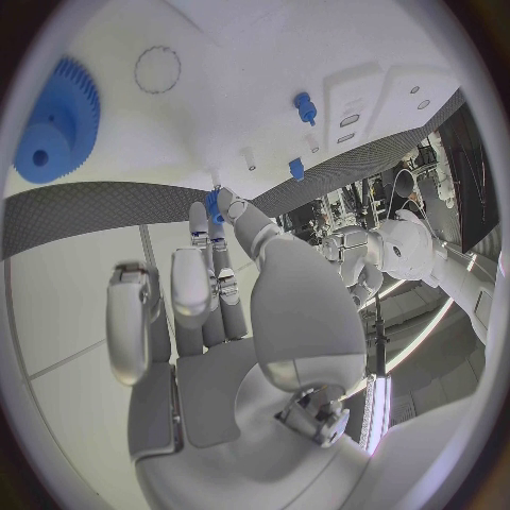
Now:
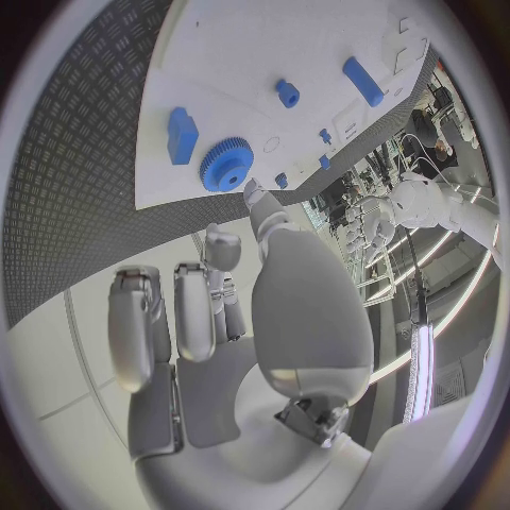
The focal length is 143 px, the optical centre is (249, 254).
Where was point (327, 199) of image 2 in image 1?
[294, 220]
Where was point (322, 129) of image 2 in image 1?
[302, 91]
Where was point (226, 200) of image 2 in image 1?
[116, 191]
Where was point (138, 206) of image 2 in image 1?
out of view
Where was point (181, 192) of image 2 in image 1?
out of view
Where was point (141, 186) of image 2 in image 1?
out of view
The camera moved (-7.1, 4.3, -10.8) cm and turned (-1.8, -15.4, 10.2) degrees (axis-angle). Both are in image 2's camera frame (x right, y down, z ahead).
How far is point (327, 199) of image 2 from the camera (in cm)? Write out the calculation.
In image 1: (294, 220)
Lens distortion: too large to triangulate
Depth ≈ 160.3 cm
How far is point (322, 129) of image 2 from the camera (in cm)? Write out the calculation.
In image 1: (302, 91)
Lens distortion: too large to triangulate
Depth ≈ 17.2 cm
